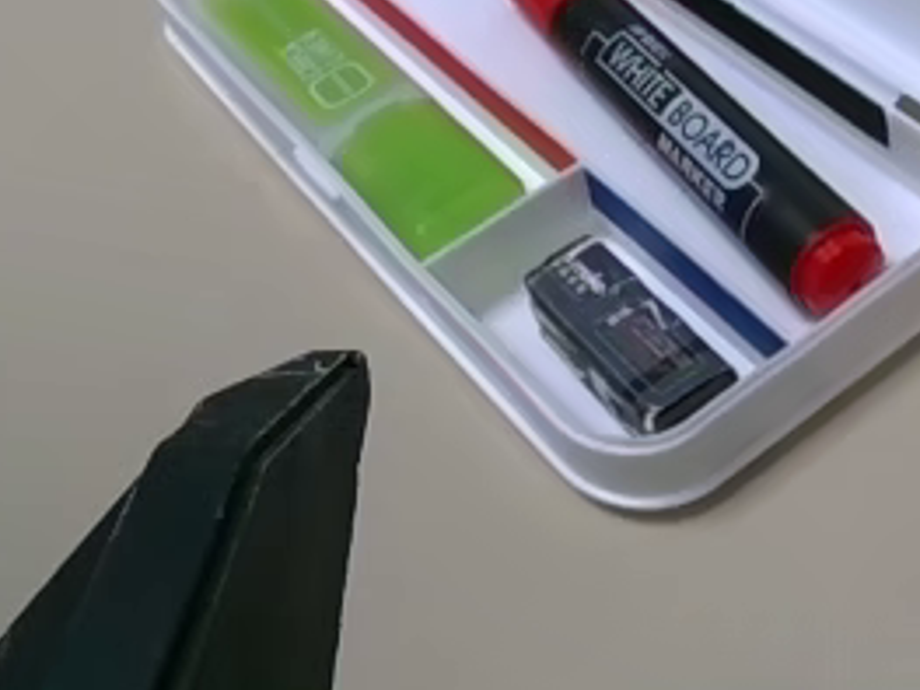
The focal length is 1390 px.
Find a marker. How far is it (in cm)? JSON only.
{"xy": [767, 197], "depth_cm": 23.1}
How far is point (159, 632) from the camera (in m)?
0.081
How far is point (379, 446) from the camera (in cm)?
23.0
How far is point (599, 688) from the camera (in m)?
0.196
